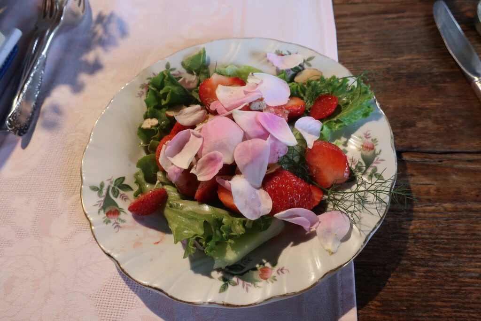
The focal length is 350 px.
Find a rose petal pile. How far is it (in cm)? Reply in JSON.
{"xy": [248, 149], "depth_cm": 25.6}
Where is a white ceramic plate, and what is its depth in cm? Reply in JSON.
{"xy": [153, 233], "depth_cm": 28.2}
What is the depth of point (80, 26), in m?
0.430
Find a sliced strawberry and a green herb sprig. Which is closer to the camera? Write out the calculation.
Sliced strawberry: pixel (213, 86), depth ~ 30.9 cm
Green herb sprig: pixel (366, 196), depth ~ 27.1 cm
Comparison: 27.1 < 30.9
Closer: green herb sprig
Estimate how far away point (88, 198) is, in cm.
28.5
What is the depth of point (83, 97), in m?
0.379
